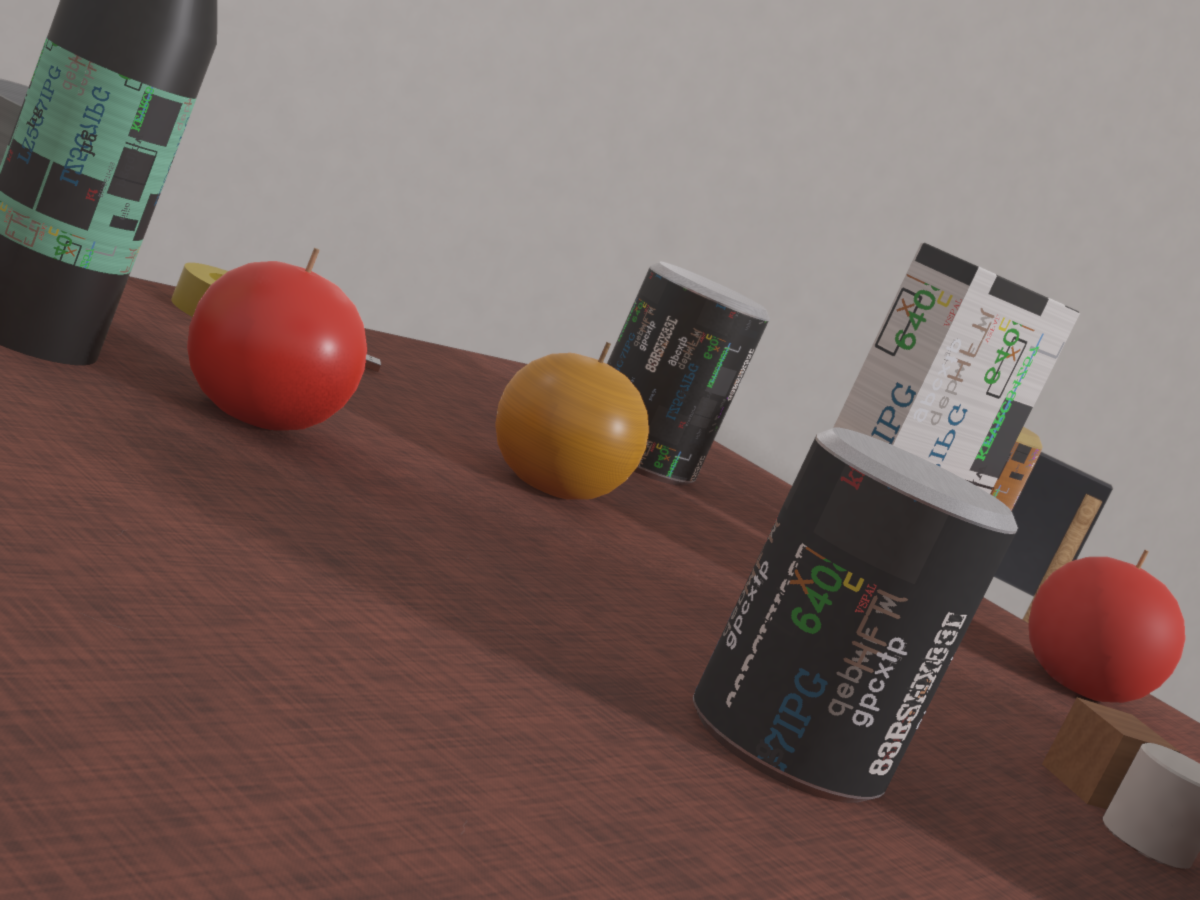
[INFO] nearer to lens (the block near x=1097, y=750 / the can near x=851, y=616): can
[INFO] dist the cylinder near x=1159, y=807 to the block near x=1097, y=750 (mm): 46
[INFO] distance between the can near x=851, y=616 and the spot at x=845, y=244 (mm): 3343
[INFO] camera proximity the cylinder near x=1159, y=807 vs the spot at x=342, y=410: cylinder near x=1159, y=807
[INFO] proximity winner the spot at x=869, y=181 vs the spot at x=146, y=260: spot at x=146, y=260
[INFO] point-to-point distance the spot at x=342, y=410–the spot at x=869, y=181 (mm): 3133
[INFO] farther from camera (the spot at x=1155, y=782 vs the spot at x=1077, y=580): spot at x=1077, y=580
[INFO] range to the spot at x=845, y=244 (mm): 3804
